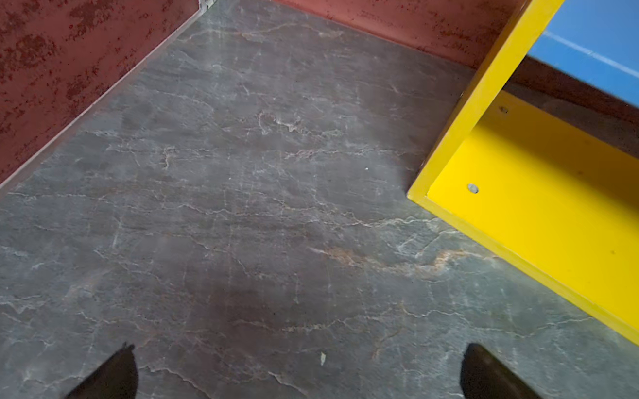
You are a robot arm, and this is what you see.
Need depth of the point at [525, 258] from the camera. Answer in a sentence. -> From the viewpoint of this photo, the point at [525, 258] is 260 mm away.
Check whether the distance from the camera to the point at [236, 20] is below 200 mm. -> nope
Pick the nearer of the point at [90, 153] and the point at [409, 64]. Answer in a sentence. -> Of the point at [90, 153] and the point at [409, 64], the shallower in depth is the point at [90, 153].
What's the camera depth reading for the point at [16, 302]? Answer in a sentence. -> The point at [16, 302] appears at a camera distance of 182 mm.
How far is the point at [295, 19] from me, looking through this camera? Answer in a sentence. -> The range from the camera to the point at [295, 19] is 406 mm.
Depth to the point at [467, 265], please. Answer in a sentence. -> Along the camera's viewing axis, the point at [467, 265] is 260 mm out.
